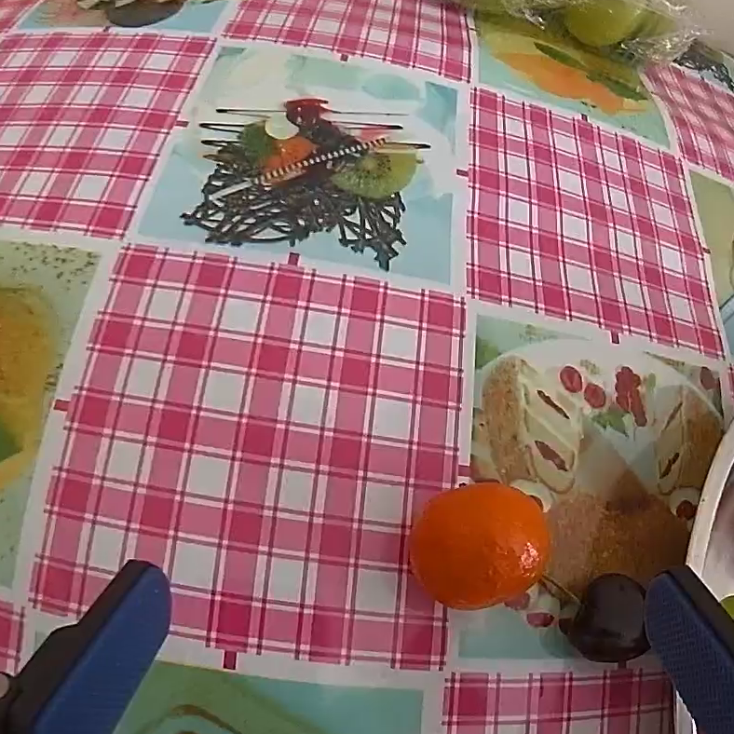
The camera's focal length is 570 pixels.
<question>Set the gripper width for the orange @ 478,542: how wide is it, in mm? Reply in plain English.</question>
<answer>The orange @ 478,542 measures 37 millimeters across.</answer>
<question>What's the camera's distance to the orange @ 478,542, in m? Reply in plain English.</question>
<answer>Seen from the camera, the orange @ 478,542 lies at a depth of 0.140 meters.</answer>
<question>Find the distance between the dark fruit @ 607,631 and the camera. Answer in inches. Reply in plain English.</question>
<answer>Measured from the camera, the dark fruit @ 607,631 is 6.0 inches away.</answer>
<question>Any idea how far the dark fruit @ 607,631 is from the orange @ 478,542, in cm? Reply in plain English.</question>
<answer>The distance of the dark fruit @ 607,631 from the orange @ 478,542 is about 5.4 centimeters.</answer>
